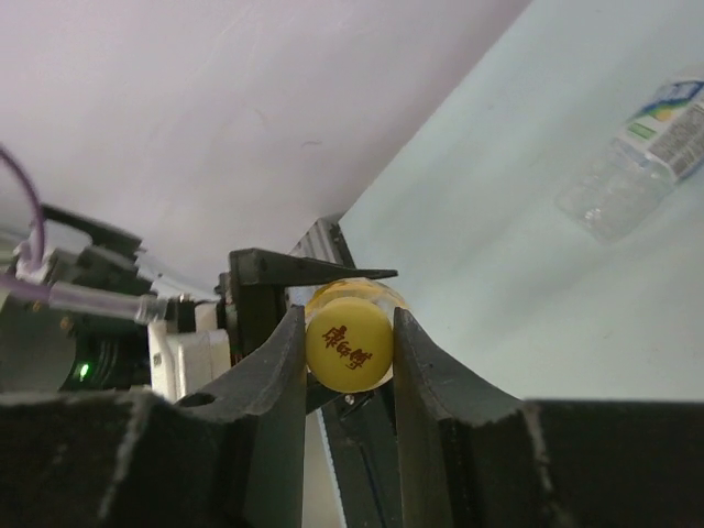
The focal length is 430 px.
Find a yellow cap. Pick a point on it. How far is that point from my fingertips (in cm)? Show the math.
Where the fingertips would meet: pixel (353, 315), depth ≈ 14.9 cm
Yellow cap: pixel (350, 332), depth ≈ 12.9 cm
Ahead = object depth - fingertip depth = 12.9 - 14.9 = -2.0 cm
Right of the fingertips ≈ -0.1 cm
Down from the fingertips ≈ 0.3 cm
Total distance = sqrt(ahead^2 + right^2 + down^2) = sqrt((-2.0)^2 + (-0.1)^2 + 0.3^2) = 2.0 cm
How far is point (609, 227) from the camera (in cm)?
43.8
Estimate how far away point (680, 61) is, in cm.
44.7
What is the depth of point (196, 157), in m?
0.735
